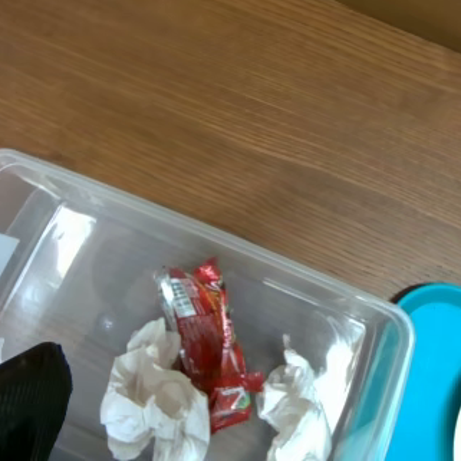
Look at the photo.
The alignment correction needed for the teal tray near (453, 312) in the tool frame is 0.135 m right and 0.183 m down.
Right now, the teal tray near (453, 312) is 0.332 m from the gripper tips.
